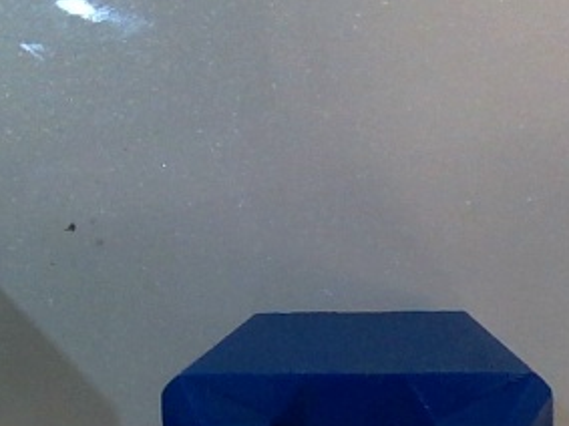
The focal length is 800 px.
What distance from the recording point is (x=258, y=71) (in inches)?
6.09

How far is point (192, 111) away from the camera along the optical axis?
6.13 inches

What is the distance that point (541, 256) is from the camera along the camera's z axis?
0.147m

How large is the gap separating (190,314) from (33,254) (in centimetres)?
3.3

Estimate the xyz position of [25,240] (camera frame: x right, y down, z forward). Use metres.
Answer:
(-0.051, 0.005, 0.158)

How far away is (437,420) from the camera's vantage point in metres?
0.085

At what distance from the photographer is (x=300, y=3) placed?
15.4 cm

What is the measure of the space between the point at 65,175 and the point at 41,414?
0.156 ft

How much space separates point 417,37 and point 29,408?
103 millimetres

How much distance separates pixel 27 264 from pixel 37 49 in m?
0.041

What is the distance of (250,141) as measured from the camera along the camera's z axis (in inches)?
6.08

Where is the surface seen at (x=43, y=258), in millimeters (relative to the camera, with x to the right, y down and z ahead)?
(-47, 9, 157)

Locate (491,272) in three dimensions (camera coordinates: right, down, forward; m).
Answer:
(0.038, 0.011, 0.148)

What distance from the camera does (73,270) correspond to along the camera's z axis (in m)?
0.157

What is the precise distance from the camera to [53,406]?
15.5 cm

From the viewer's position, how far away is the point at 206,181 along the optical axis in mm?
155

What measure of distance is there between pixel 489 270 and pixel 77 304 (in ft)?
0.260

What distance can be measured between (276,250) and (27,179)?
0.051 m
